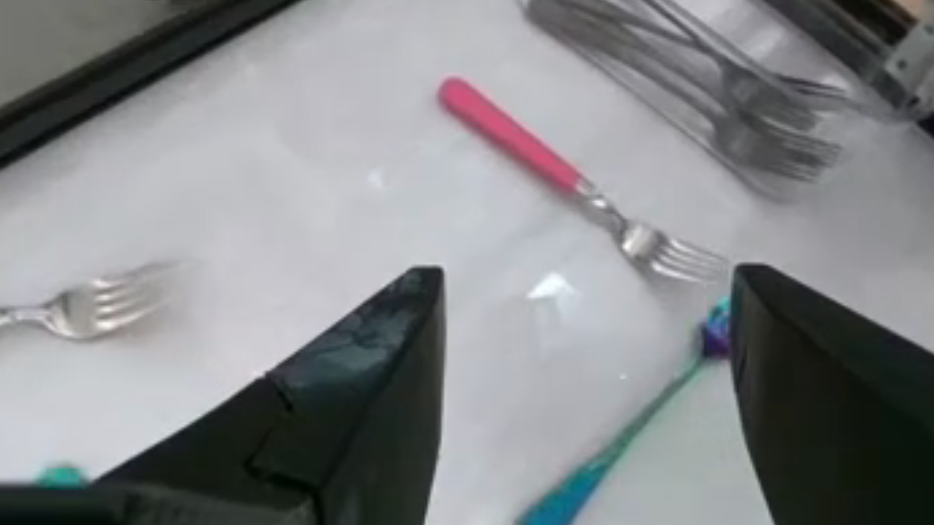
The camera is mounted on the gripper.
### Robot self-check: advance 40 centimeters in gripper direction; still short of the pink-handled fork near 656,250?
no

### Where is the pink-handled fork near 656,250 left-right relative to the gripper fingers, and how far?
right by 7.7 centimeters

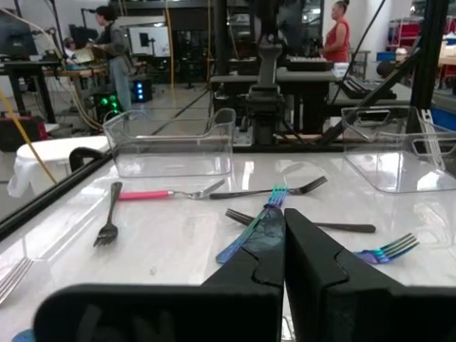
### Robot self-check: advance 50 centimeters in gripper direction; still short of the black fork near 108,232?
no

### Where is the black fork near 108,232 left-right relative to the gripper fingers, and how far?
left by 20.2 centimeters

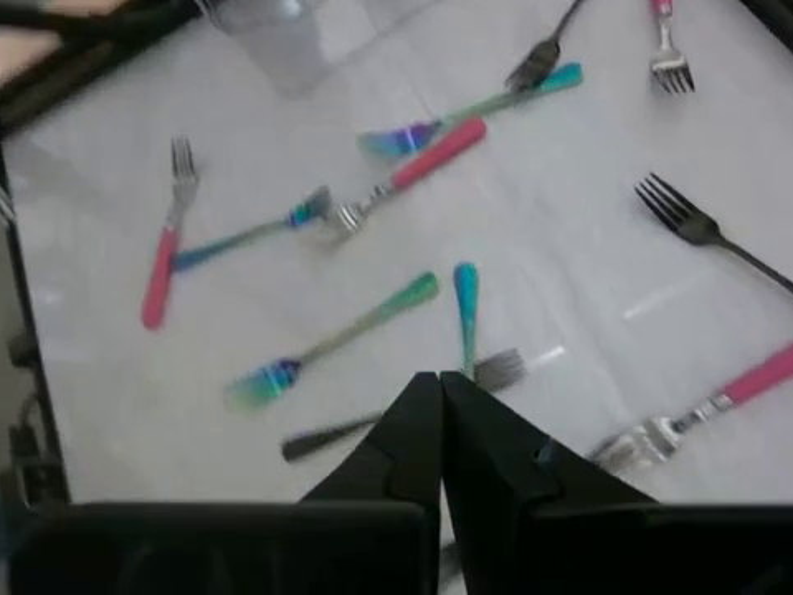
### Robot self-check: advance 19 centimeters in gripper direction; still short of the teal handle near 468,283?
yes

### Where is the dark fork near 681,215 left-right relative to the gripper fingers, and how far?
right by 21.5 centimeters

